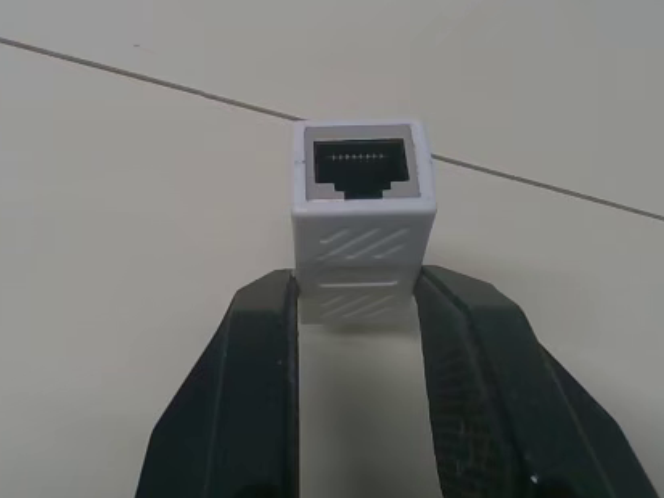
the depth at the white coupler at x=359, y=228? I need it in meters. Its depth is about 0.091 meters.
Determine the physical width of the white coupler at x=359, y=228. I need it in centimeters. About 2.0 centimeters, judging by the image.
